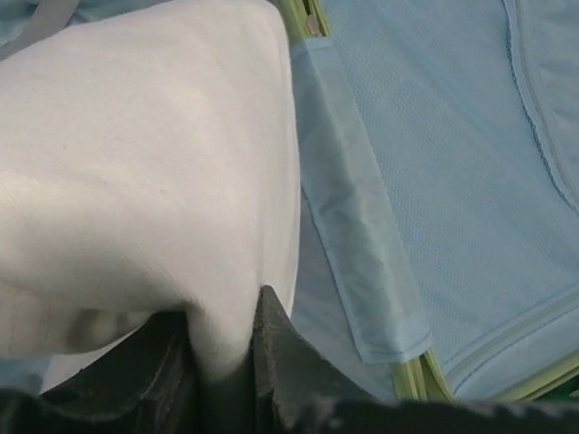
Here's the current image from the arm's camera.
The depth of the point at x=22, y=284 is 10 cm.
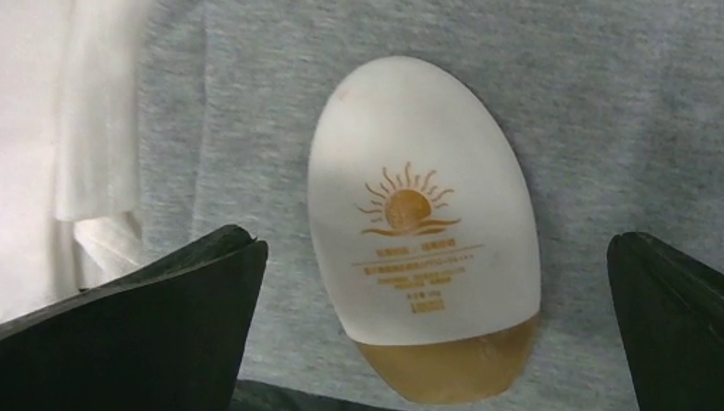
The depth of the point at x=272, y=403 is 24 cm.
